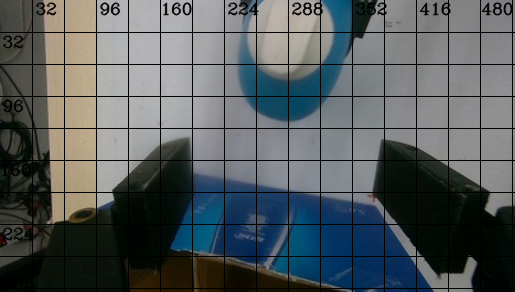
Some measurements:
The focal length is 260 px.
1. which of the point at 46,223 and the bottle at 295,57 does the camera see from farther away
I'd go with the point at 46,223.
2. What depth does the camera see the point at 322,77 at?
I'd estimate 12.0 cm.
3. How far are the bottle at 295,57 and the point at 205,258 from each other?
~13.5 cm
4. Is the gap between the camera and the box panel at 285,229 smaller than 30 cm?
yep
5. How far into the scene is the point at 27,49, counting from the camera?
The camera is 110.4 cm from the point at 27,49.
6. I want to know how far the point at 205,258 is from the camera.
Estimated at 16.8 cm.
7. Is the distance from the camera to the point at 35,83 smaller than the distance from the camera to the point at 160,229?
nope
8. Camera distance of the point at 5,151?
119.4 cm.
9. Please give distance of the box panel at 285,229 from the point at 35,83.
Roughly 137.6 cm.
